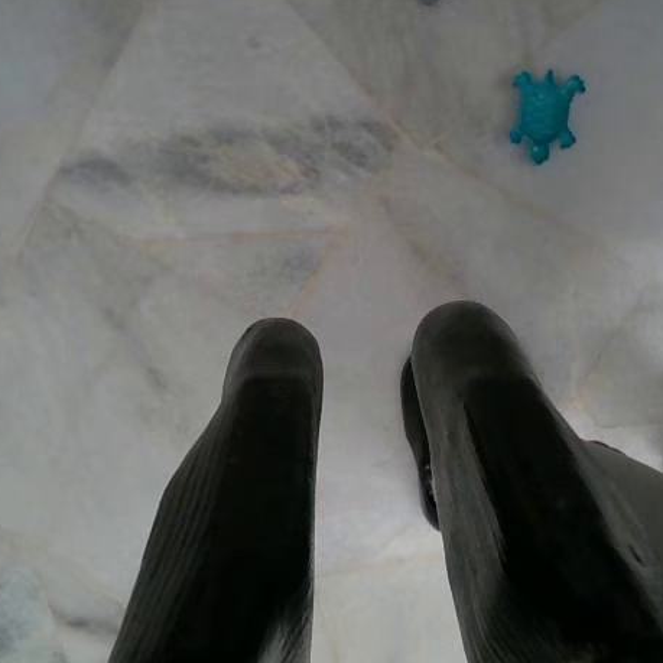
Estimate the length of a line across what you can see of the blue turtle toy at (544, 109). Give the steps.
True span ≈ 9.0 cm
Edges: (534, 162), (552, 71)
Apparent span = √((552 − 534)² + (162 − 71)²) = 93 px
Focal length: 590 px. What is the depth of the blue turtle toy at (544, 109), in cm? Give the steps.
Depth = focal length × true span / apparent span = 590 × 9.0 / 93 = 57.1 cm
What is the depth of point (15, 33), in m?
0.657
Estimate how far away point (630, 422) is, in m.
0.620
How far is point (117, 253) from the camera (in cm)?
65.9
